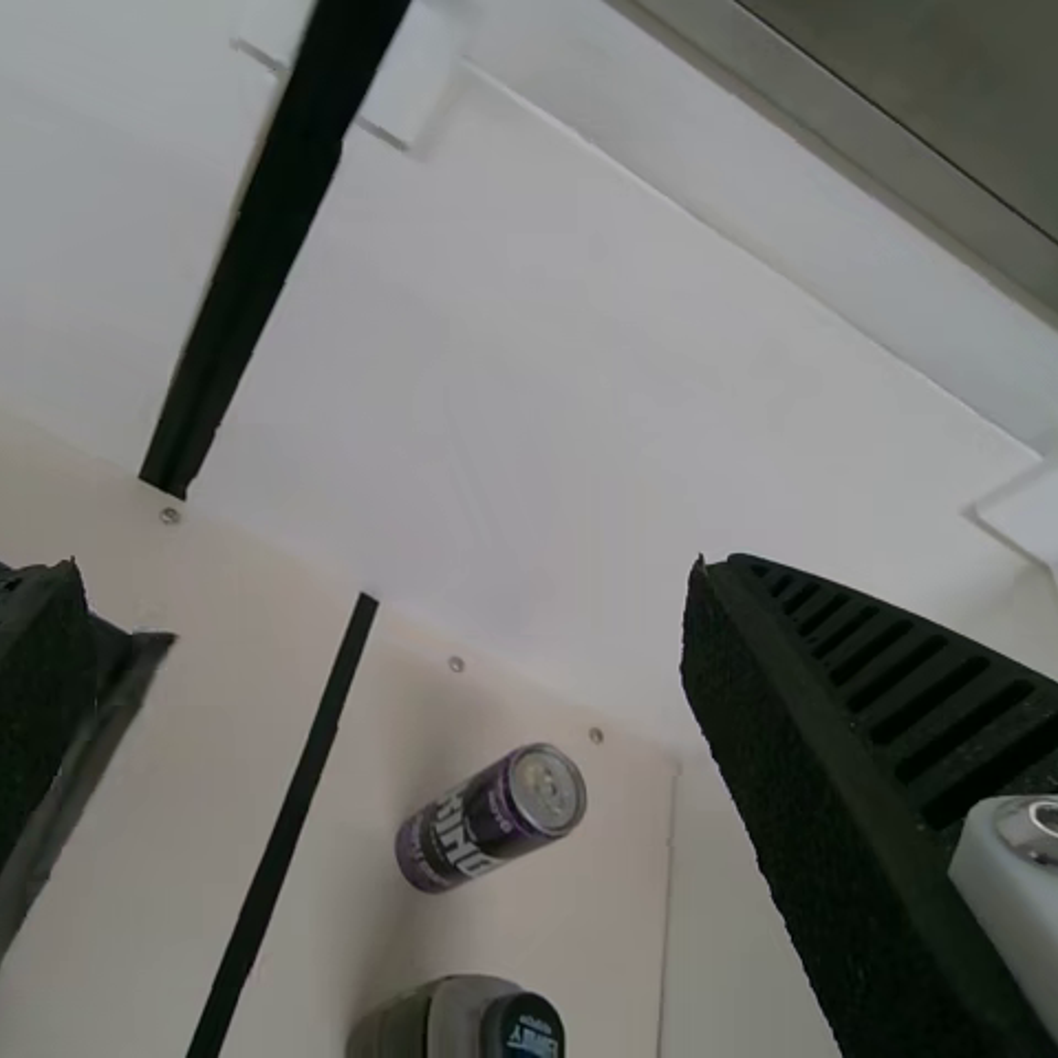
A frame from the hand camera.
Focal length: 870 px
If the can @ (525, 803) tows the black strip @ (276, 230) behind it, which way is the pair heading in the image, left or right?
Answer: Right.
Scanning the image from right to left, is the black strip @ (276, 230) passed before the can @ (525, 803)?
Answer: No.
